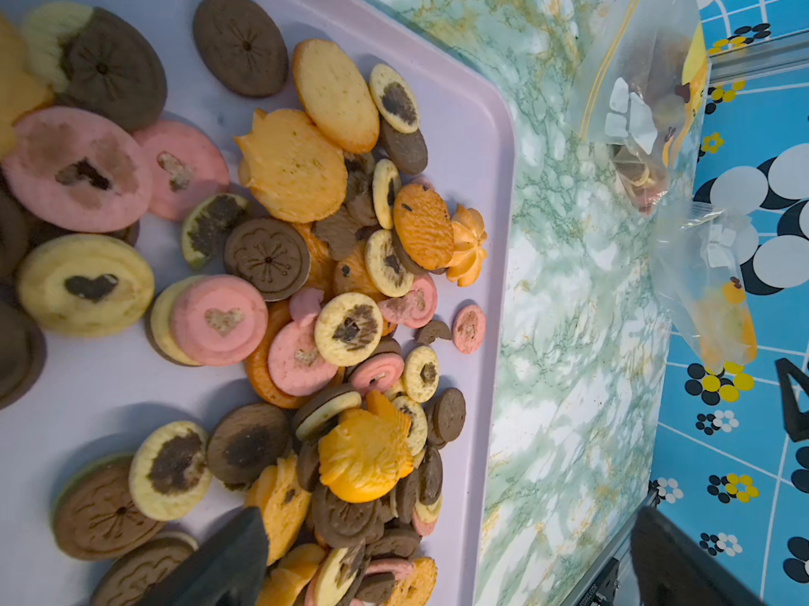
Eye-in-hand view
The tray located at x=8, y=591 to the left of the fingertips?

yep

Identify the direction, left or right, in which the ziploc bag located at x=641, y=75 must move to be horizontally centred in the picture.

left

From the camera's point of view, does the ziploc bag located at x=641, y=75 need to move closer or farther to get to the tray located at x=8, y=591?

closer

The tray located at x=8, y=591 stays where it is. Does the ziploc bag located at x=641, y=75 need to move up or down in the image to get there?

down

